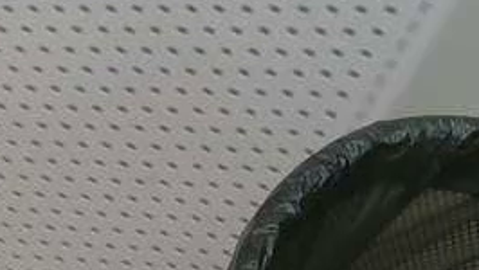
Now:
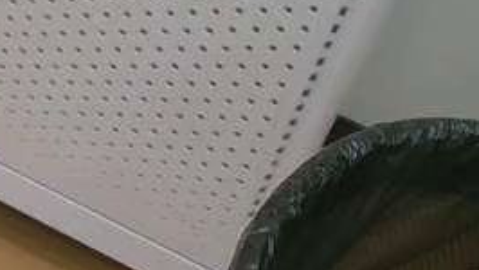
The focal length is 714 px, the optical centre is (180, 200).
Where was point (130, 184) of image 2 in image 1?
out of view
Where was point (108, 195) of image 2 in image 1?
out of view
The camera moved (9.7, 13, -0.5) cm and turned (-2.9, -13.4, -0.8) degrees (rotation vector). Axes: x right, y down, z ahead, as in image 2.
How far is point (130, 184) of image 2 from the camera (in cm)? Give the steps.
Same point in image 1: out of view, so can't triangulate
Estimated depth ≈ 65.2 cm
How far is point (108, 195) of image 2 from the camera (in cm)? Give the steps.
Same point in image 1: out of view, so can't triangulate
Estimated depth ≈ 66.7 cm
